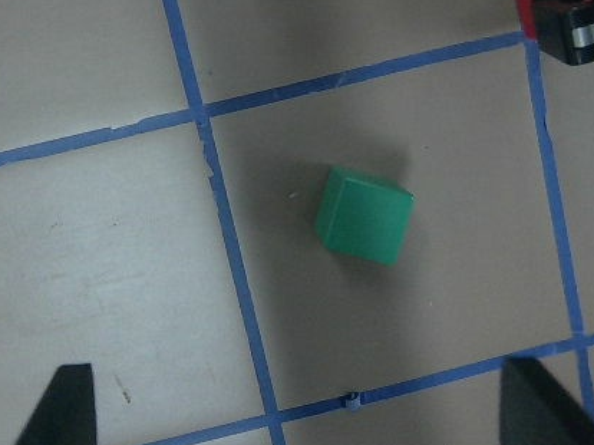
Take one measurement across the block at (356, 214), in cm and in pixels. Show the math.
True size ~ 6.0 cm
Opposite edges: (320, 204), (405, 229)
Size in pixels = sqrt((405 - 320)**2 + (229 - 204)**2) = 89 px
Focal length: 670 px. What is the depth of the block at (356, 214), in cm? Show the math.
Depth = focal length * true size / size in pixels = 670 * 6.0 / 89 = 45.2 cm
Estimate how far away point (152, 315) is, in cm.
48.8
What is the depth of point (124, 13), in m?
0.459
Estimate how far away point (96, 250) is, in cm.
47.9
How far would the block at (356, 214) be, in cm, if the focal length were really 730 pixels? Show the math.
Depth = focal length * true size / size in pixels = 730 * 6.0 / 89 = 49.2 cm
